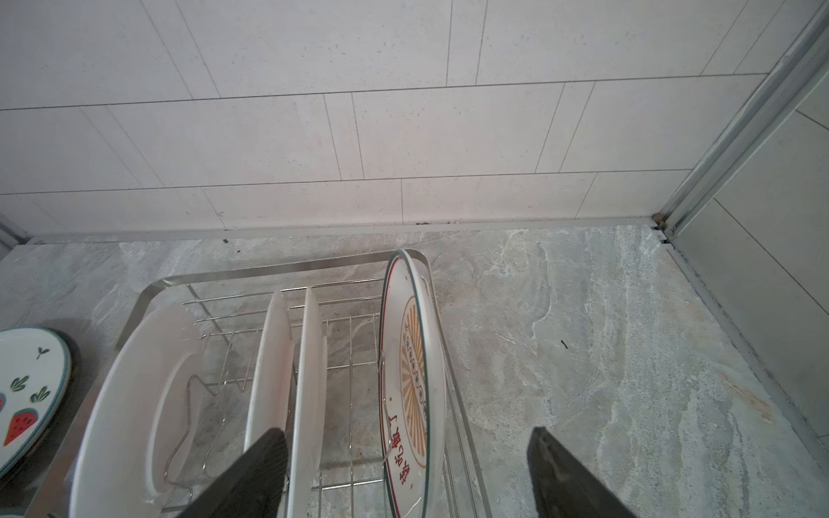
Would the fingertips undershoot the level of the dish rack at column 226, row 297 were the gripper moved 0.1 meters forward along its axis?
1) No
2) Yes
2)
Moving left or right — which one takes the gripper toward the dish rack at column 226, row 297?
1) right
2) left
2)
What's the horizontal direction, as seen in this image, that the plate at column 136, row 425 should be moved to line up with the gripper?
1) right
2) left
1)
